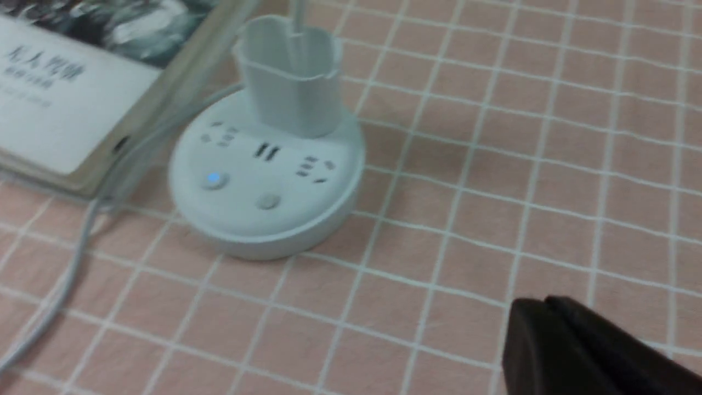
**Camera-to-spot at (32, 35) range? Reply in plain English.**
39.3 centimetres, roughly.

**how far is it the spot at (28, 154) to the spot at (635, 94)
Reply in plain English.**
Best guess: 44.6 centimetres.

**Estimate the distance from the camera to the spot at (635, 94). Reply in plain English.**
The depth is 38.9 centimetres.

